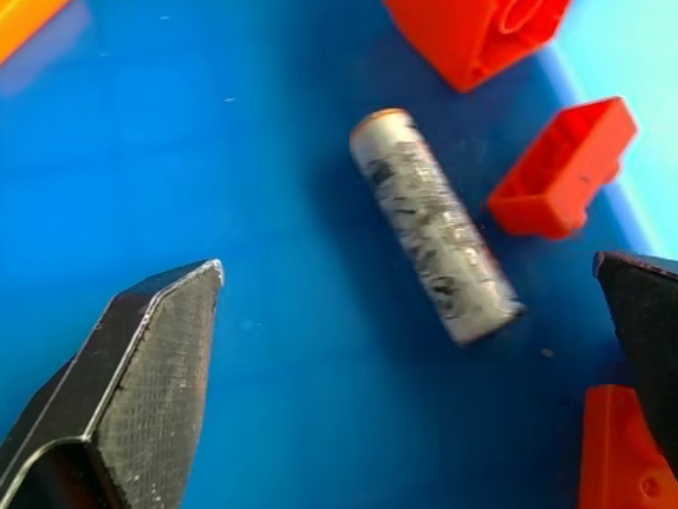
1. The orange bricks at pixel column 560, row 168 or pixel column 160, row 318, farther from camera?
The orange bricks at pixel column 560, row 168
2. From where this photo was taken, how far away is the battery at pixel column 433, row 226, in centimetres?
About 10.6 cm
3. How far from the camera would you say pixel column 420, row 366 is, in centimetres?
About 10.8 cm
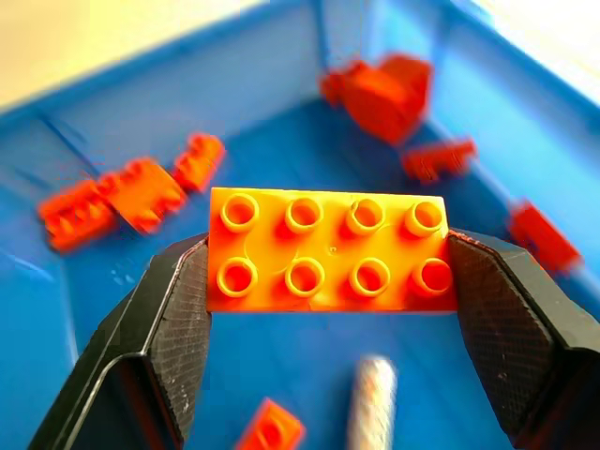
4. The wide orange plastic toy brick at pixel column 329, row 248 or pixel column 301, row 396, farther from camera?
Pixel column 301, row 396
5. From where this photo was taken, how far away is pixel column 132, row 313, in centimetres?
About 6.3 cm
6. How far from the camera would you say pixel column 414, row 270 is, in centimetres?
About 9.1 cm
